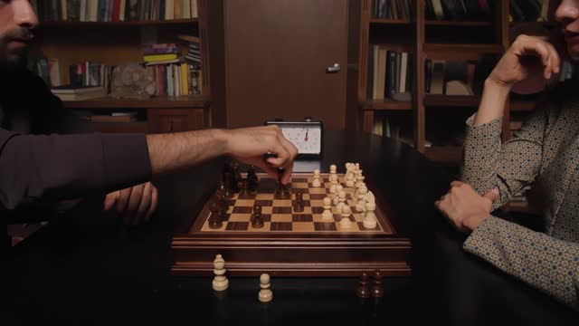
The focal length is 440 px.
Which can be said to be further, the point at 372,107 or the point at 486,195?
the point at 372,107

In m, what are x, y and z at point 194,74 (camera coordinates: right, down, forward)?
(-0.79, -0.73, 3.65)

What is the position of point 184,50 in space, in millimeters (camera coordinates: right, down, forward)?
(-904, -966, 3795)

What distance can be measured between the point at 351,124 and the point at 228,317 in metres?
3.12

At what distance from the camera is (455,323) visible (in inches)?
26.4

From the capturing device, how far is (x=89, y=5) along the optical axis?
3467mm

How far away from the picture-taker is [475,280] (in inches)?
32.0

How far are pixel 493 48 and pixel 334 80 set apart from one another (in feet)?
4.38

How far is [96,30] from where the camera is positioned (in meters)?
3.82

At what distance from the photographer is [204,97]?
354 cm

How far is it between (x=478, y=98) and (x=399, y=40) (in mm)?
938

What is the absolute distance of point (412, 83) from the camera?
3.42m

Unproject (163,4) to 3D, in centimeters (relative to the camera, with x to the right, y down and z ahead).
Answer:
(-98, -124, 345)

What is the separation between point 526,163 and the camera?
1400 mm

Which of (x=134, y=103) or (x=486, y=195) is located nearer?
(x=486, y=195)

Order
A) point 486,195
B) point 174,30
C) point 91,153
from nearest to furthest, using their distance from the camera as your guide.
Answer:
point 91,153, point 486,195, point 174,30

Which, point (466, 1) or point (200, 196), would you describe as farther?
point (466, 1)

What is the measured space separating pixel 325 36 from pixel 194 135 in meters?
3.12

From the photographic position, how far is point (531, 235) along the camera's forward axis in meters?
0.87

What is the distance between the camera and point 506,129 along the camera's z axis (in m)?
3.09

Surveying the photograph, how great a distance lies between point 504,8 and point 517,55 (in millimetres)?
2065

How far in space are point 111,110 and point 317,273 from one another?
3194 mm

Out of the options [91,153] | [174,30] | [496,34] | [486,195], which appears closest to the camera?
[91,153]
